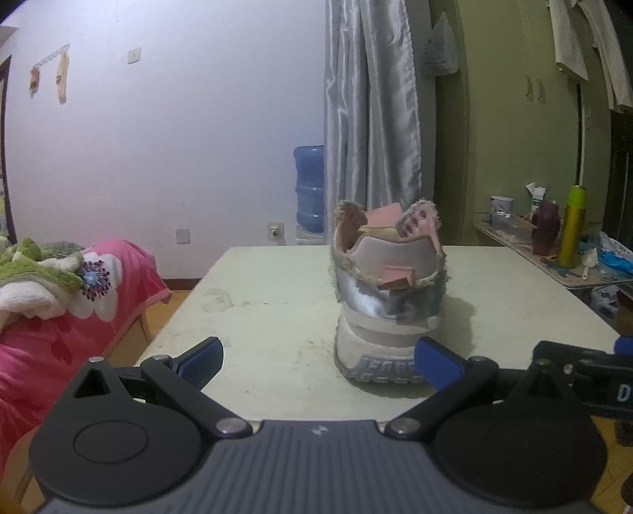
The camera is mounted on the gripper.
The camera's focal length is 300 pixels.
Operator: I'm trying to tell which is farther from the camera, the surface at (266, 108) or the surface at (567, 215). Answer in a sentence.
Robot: Of the surface at (266, 108) and the surface at (567, 215), the more remote from the camera is the surface at (266, 108).
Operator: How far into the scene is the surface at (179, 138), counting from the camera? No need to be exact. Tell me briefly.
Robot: The camera depth at the surface at (179, 138) is 1.30 m.
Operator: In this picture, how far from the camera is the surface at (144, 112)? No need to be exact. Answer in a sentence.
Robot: Looking through the camera, the surface at (144, 112) is about 1.23 m away.
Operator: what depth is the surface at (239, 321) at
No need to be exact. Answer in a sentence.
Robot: Relative to the camera, the surface at (239, 321) sits at a depth of 0.32 m.
